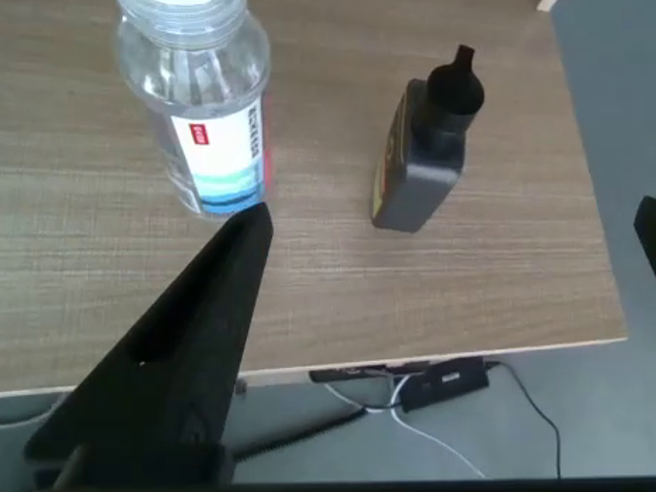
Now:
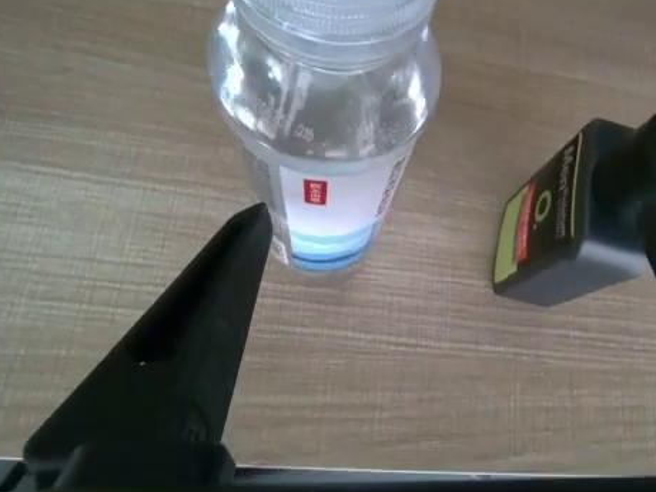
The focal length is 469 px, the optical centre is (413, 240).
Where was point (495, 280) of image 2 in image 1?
[373, 216]
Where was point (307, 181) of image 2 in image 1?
[191, 125]
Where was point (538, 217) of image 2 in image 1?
[388, 158]
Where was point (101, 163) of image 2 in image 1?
[32, 158]
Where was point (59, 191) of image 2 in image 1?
out of view
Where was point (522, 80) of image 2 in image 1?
[384, 62]
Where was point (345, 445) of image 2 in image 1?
[267, 354]
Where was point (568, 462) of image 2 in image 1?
[445, 346]
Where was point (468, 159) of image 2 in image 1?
[344, 127]
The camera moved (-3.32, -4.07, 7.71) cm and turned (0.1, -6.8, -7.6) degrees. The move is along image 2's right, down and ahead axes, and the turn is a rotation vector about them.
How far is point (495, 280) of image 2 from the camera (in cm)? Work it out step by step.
Same point in image 1: (373, 216)
Lens distortion: small
With the camera's turn undone = (373, 216) rotated by (-0.1, 6.8, 7.6) degrees = (432, 216)
Disparity in y = 216 - 280 = -64 px
Pixels from centre = 216 - 240 = -24 px
Depth = (focal length × move down - pixels from centre × move ahead) / disparity = (469 × (-4.07) - (-24) × 7.71) / (-64) = (-1908.83 - (-185.04)) / (-64) = -1723.79 / (-64) = 26.9 cm
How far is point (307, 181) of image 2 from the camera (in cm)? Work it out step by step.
Same point in image 1: (191, 125)
Lens distortion: small
With the camera's turn undone = (191, 125) rotated by (-0.1, 6.8, 7.6) degrees = (272, 108)
Disparity in y = 108 - 181 = -73 px
Pixels from centre = 108 - 240 = -132 px
Depth = (focal length × move down - pixels from centre × move ahead) / disparity = (469 × (-4.07) - (-132) × 7.71) / (-73) = (-1908.83 - (-1017.72)) / (-73) = -891.11 / (-73) = 12.2 cm
